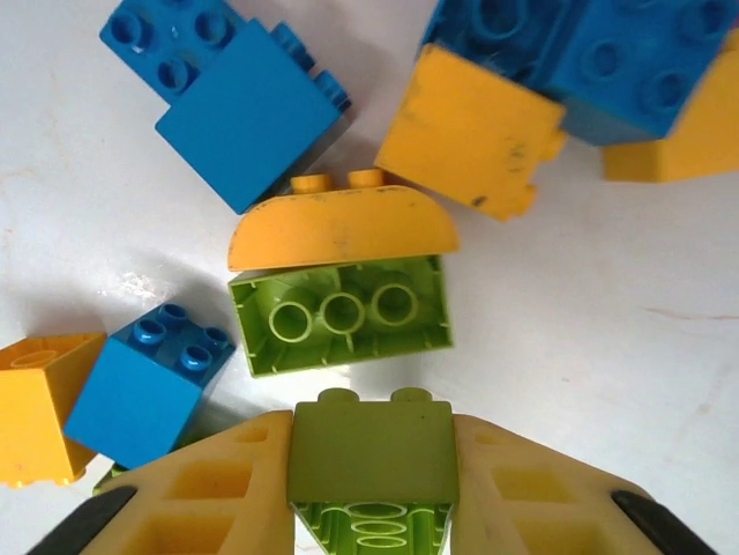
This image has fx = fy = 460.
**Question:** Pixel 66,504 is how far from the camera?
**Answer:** about 7.2 inches

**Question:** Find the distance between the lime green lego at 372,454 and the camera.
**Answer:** about 3.1 inches

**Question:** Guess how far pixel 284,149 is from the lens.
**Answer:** about 4.6 inches

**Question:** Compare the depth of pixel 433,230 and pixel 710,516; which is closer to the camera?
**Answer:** pixel 433,230

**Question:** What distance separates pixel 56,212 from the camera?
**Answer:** about 6.1 inches

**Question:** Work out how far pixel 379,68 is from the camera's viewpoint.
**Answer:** about 5.5 inches

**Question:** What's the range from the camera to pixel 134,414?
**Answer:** about 5.4 inches

